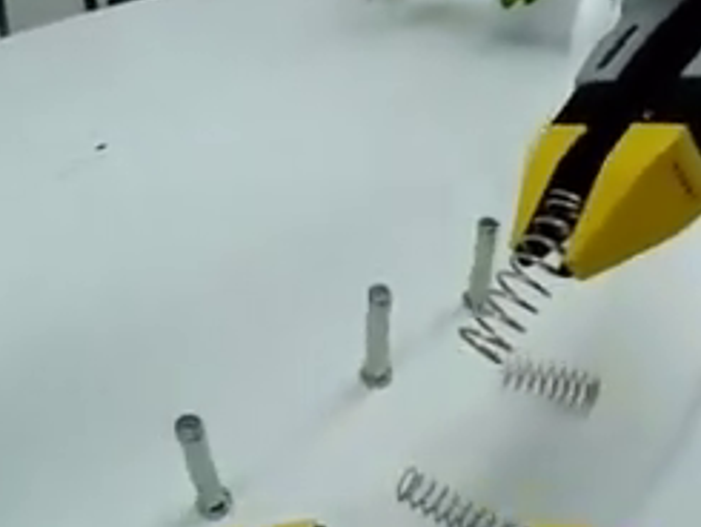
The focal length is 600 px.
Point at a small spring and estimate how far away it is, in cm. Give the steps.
Location: (553, 382)
Edge pixels: (504, 365), (597, 396)
Span in the image = √((597 - 504)² + (396 - 365)²) = 98 px
Real span ≈ 5.4 cm
Distance = focal length × real span / span in the image = 600 × 5.4 / 98 = 33.1 cm
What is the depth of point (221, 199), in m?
0.439
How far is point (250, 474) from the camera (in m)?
0.254
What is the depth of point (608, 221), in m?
0.150
